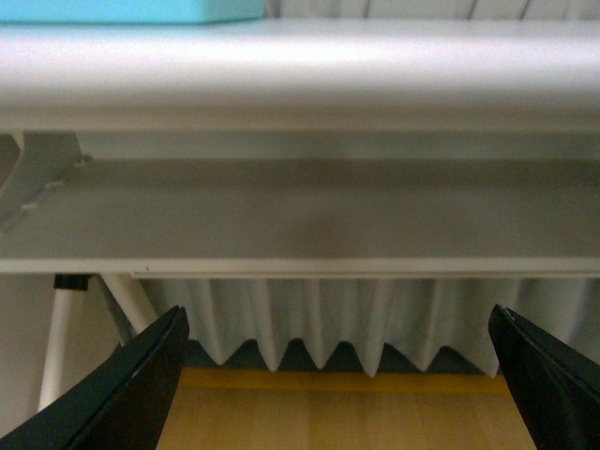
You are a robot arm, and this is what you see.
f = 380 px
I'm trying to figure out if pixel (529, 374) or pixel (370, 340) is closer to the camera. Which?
pixel (529, 374)
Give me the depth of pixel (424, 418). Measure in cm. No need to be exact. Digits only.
76
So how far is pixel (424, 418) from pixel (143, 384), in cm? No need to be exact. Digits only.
82
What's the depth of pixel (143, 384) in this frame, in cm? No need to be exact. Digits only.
8
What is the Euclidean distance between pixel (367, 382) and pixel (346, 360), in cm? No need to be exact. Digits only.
6
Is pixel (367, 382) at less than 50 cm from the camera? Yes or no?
No.
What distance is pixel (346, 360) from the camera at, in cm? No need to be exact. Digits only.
84
